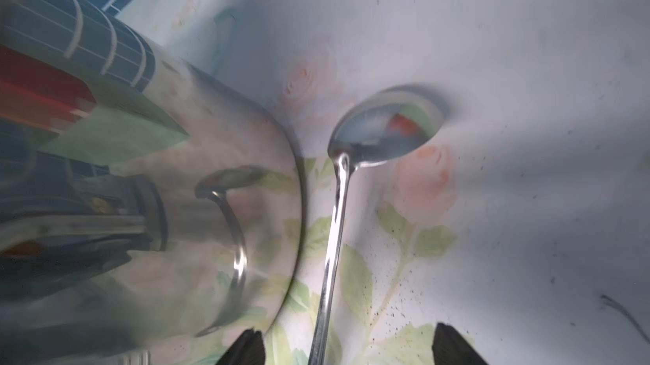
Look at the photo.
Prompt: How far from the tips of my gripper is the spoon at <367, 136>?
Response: 105 millimetres

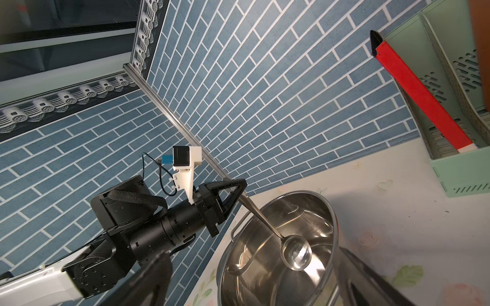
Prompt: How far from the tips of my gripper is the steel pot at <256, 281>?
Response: 391 millimetres

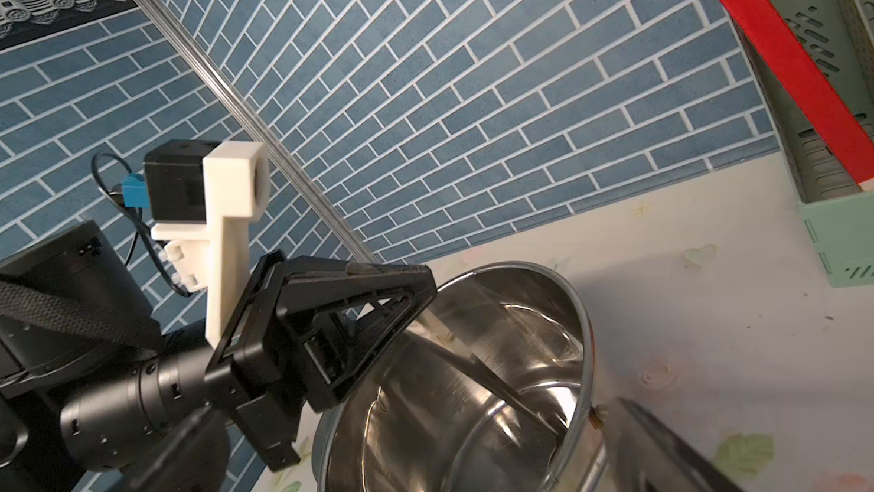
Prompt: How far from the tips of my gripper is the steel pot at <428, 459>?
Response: 412 millimetres

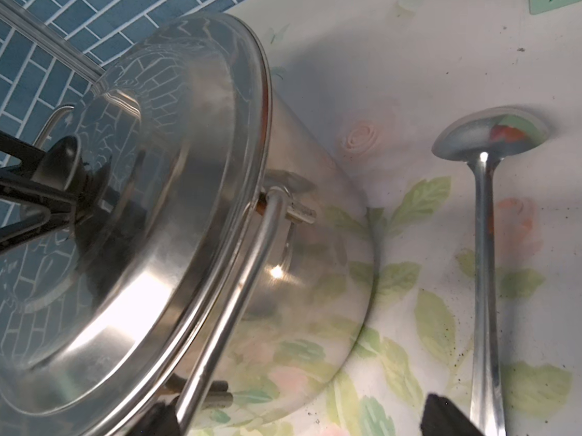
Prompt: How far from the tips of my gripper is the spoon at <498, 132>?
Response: 252 millimetres

